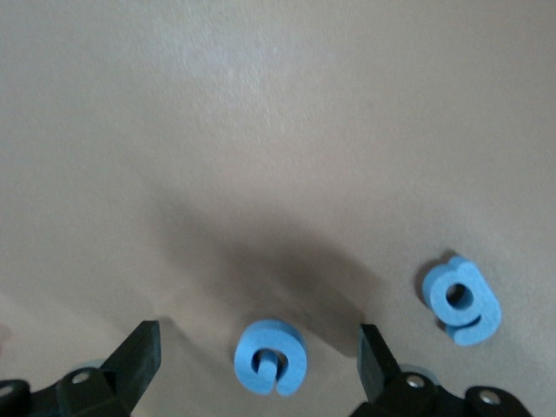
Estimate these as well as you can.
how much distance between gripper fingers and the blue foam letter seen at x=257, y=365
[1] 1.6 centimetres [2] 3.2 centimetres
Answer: 1
